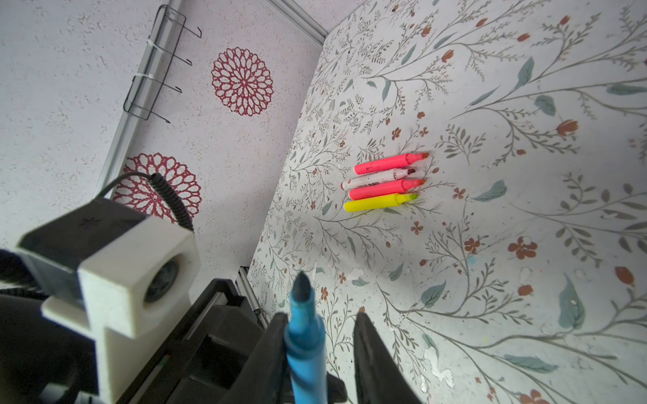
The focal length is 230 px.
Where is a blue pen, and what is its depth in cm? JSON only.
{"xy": [304, 335], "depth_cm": 7.0}
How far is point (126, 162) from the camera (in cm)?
53.9
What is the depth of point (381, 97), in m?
0.373
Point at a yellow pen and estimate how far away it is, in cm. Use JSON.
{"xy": [394, 199], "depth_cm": 27.8}
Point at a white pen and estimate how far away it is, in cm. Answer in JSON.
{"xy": [394, 174], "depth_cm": 28.7}
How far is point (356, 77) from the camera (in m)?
0.461
